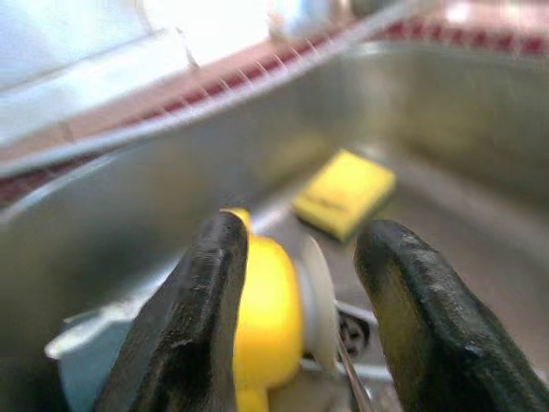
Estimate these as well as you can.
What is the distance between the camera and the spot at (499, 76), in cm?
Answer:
26.4 cm
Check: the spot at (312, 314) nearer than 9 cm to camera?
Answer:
no
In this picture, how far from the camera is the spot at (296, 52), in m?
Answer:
0.317 m
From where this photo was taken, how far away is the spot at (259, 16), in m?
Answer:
0.341 m
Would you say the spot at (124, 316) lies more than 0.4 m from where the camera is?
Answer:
no
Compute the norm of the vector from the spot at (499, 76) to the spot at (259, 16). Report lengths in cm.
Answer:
22.1 cm
